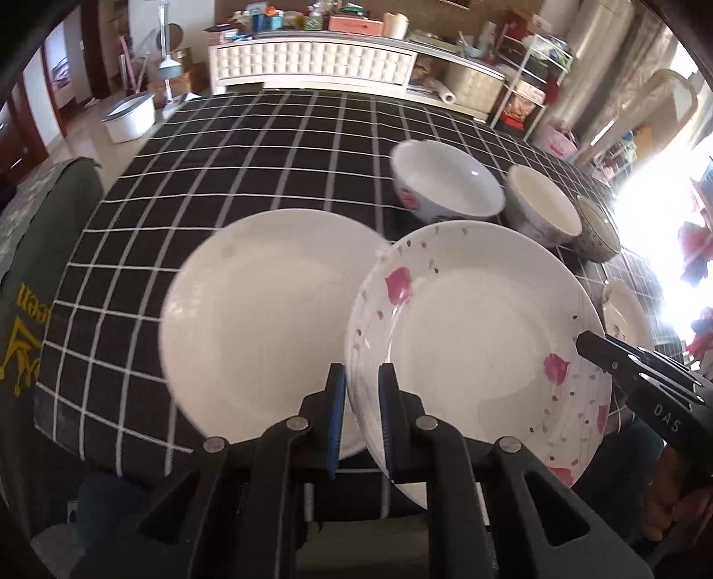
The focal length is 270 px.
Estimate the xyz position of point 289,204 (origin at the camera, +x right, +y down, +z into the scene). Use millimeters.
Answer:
(-70, -92, 251)

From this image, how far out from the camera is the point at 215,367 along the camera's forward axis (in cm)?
15.0

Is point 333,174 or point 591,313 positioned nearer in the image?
point 591,313

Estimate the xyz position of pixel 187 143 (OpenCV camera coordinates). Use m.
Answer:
(-0.243, -0.217, 0.281)

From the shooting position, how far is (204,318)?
168 millimetres

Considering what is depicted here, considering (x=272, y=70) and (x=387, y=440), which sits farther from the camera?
(x=272, y=70)

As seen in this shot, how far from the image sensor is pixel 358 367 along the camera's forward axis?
0.124m

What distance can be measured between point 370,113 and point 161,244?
36.2 centimetres

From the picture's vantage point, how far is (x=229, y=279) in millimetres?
184

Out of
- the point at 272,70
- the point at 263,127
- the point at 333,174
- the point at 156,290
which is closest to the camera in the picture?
the point at 156,290

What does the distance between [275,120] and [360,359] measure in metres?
0.372

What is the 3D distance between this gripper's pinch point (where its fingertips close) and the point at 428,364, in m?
0.046

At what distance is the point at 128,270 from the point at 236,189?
0.461 feet

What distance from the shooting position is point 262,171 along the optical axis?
26.9cm

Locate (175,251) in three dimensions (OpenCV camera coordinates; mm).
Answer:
(-170, -43, 208)

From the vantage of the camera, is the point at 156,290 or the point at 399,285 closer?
the point at 399,285

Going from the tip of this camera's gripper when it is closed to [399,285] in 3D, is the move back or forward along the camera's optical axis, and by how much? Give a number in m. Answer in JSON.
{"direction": "forward", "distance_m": 0.031}

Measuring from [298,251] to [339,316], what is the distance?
0.190 feet

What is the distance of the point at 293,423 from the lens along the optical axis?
7.5cm

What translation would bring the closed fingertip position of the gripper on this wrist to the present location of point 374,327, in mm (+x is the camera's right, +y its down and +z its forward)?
(8, -19, 14)

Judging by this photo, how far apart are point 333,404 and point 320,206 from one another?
0.212 m

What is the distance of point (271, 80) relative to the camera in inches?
44.89

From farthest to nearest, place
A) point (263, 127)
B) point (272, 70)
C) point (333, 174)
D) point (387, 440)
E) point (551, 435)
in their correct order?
point (272, 70) > point (263, 127) > point (333, 174) > point (551, 435) > point (387, 440)

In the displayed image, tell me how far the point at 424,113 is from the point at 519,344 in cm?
44.8

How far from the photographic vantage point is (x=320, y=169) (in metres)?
0.283

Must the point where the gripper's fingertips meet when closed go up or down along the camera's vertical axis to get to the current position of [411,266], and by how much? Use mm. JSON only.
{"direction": "up", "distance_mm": 54}

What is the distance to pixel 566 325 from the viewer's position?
16.0cm
